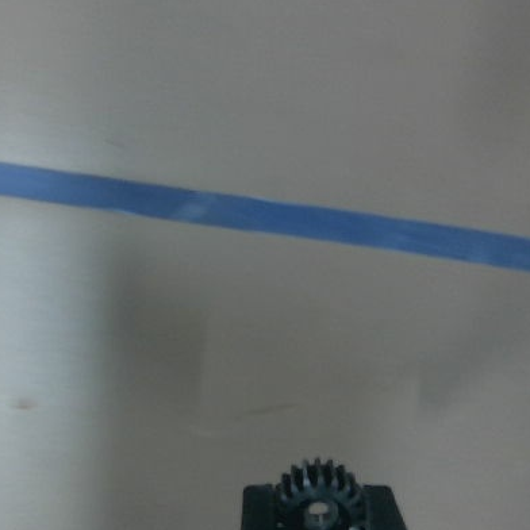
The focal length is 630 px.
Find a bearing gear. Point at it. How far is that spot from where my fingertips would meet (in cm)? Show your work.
Where the fingertips would meet: pixel (317, 524), depth ≈ 16.0 cm
Bearing gear: pixel (321, 496), depth ≈ 14.6 cm
Forward = object depth − fingertip depth = 14.6 − 16.0 = -1.4 cm
Right of the fingertips ≈ 0.0 cm
Down from the fingertips ≈ -1.2 cm
Distance = √(forward² + right² + down²) = √((-1.4)² + 0.0² + (-1.2)²) = 1.8 cm
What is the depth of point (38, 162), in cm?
19.1
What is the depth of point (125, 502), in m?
0.215
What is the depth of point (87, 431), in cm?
21.0
